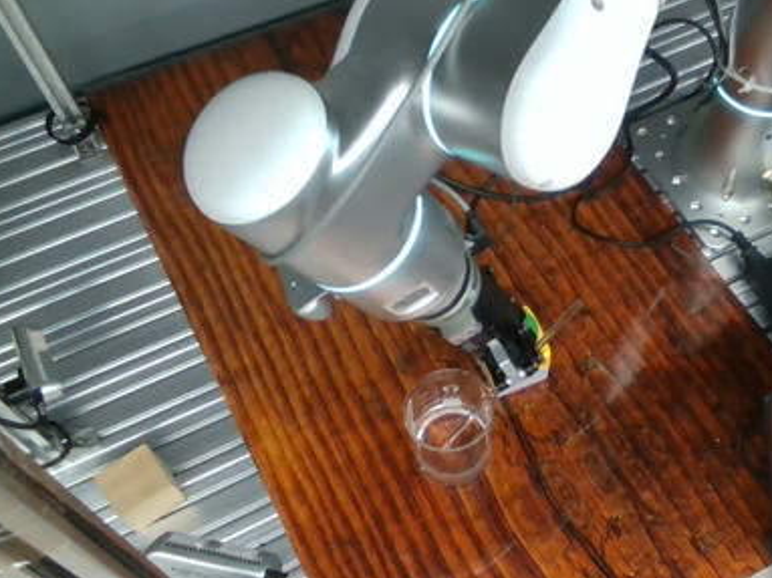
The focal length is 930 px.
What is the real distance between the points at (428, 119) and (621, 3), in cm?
12.6
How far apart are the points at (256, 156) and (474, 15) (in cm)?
14.2
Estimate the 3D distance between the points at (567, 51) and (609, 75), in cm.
3.5
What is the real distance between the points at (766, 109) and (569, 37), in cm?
64.4
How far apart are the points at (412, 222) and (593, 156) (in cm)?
14.7
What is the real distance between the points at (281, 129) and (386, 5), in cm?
10.6
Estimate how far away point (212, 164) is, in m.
0.487
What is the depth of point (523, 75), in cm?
48.8
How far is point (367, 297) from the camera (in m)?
0.637
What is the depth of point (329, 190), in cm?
53.5
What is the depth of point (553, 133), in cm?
49.9
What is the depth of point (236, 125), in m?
0.487
